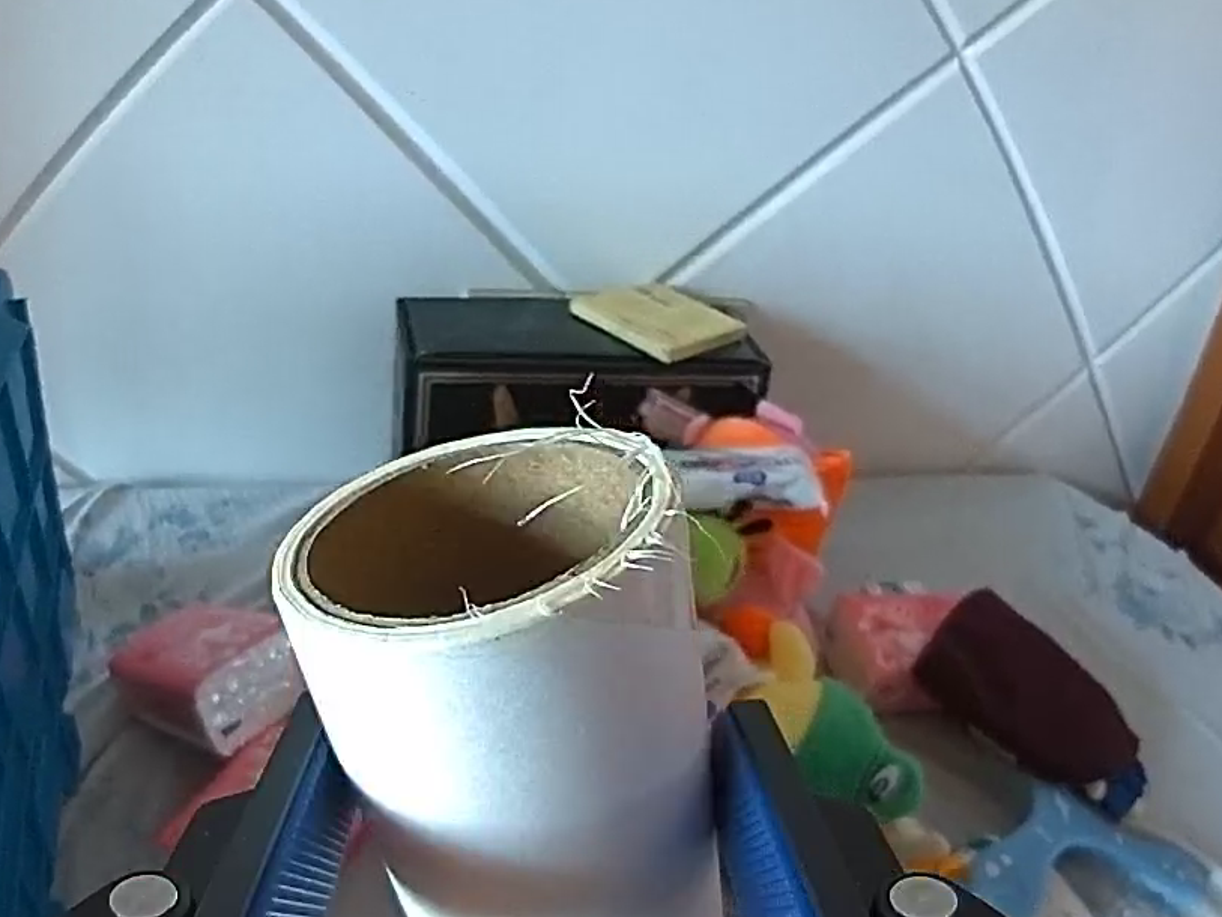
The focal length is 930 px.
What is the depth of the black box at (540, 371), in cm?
71.5
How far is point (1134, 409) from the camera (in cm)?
100.5
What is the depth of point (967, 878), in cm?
45.1
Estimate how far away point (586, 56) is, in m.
0.675
